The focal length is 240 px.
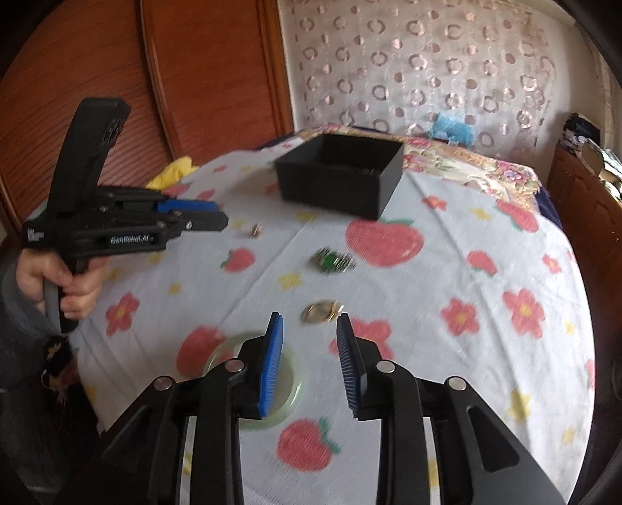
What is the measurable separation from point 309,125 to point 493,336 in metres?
2.46

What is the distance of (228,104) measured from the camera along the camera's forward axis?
3.025 feet

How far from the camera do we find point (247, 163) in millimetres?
422

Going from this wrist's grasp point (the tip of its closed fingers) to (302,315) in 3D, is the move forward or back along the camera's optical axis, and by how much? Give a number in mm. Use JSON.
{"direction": "forward", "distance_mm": 49}

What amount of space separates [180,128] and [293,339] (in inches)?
39.06

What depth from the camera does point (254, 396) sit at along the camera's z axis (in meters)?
0.07

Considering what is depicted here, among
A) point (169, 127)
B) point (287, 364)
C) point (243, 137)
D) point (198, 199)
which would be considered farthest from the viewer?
point (243, 137)

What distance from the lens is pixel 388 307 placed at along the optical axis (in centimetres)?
17.4

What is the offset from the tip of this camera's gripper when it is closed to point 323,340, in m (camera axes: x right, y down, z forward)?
(0.008, 0.019, 0.032)

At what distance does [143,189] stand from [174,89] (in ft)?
2.84

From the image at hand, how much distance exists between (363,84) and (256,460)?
2.28 m

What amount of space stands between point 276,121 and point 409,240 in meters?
1.34

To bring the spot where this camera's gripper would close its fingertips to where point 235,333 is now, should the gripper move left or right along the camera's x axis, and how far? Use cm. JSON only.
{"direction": "left", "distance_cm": 5.8}

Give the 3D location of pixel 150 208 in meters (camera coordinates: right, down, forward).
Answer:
(-0.151, -0.050, 0.186)

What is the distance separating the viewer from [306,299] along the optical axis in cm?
18.9

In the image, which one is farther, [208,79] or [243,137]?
[243,137]

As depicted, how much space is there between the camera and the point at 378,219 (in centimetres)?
25.1

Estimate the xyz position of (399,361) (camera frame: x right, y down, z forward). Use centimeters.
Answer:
(6.0, 6.7, 14.2)

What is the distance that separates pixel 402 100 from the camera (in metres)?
1.55

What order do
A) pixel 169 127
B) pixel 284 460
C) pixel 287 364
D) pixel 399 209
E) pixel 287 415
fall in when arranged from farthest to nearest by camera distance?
pixel 169 127, pixel 399 209, pixel 287 364, pixel 287 415, pixel 284 460

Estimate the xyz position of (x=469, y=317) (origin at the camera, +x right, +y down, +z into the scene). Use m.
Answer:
(0.126, 0.044, 0.155)

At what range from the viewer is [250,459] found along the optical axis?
105 millimetres

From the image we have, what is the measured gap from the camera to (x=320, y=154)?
0.34 metres

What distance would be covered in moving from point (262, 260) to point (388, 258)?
0.386 ft

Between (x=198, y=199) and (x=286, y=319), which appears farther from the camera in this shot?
(x=198, y=199)

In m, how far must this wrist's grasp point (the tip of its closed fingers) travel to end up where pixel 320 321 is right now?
0.04
